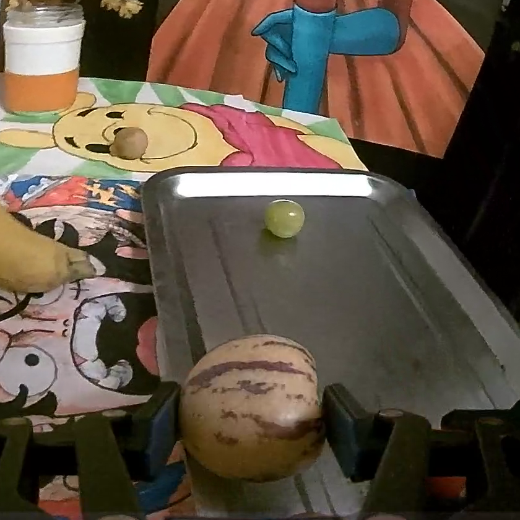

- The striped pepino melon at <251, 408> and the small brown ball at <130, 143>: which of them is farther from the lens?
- the small brown ball
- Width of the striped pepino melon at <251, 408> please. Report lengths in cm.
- 4.1 cm
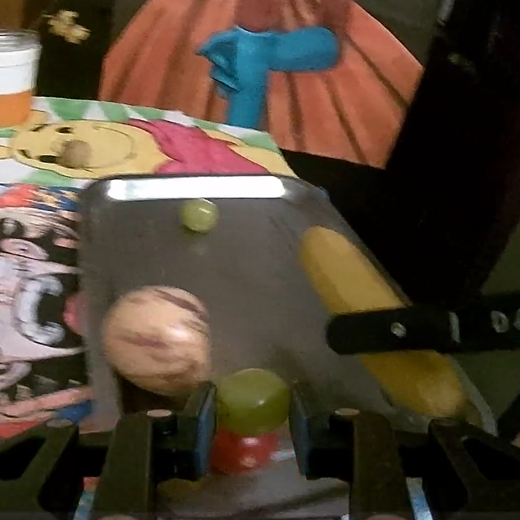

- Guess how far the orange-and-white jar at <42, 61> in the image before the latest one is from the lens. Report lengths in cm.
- 37.0 cm
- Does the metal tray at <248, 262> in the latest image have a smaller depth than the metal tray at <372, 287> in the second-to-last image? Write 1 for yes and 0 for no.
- 0
